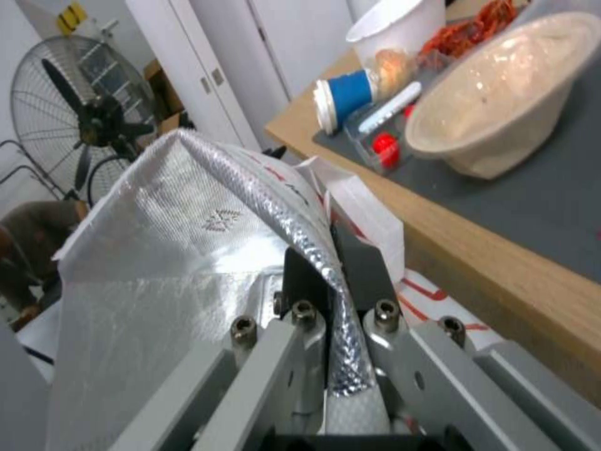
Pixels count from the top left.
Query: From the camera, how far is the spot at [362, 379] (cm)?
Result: Approximately 9.2 cm.
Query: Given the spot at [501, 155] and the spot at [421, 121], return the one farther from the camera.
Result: The spot at [421, 121].
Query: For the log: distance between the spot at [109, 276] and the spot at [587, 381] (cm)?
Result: Approximately 32.8 cm.
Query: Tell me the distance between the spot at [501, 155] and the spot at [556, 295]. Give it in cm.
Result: Approximately 11.4 cm.
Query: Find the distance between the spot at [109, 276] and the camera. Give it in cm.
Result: Approximately 20.1 cm.
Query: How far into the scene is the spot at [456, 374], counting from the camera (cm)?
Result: Approximately 7.1 cm.
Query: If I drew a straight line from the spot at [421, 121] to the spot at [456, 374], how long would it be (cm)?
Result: Approximately 35.1 cm.
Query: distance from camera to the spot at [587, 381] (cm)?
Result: Approximately 20.6 cm.
